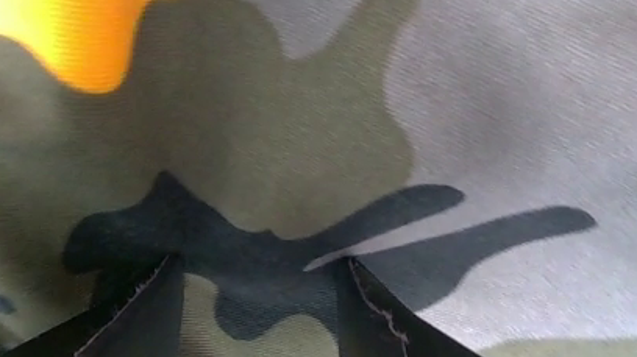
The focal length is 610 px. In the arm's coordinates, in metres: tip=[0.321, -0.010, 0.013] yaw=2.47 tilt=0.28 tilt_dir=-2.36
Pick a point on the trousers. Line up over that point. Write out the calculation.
Trousers: at (486, 56)
Where the gripper would land: (257, 273)
Offset right in the picture ≈ 0.045 m
Offset up in the picture ≈ 0.056 m
Picture right, in the arm's axes = (cos(yaw), sin(yaw)) = (cos(2.47), sin(2.47)) = (-0.783, 0.622)
Picture up, in the arm's axes = (-sin(yaw), cos(yaw)) = (-0.622, -0.783)
Move = offset right × picture right + offset up × picture up = 0.045 × (-0.783, 0.622) + 0.056 × (-0.622, -0.783) = (-0.070, -0.016) m
Goal = tip + move = (0.321, -0.010) + (-0.070, -0.016) = (0.251, -0.026) m
Length of the move = √((-0.070)² + (-0.016)²) = 0.072 m
Lined up to begin with (within 0.02 m)? 0.072 ≥ 0.02, so no
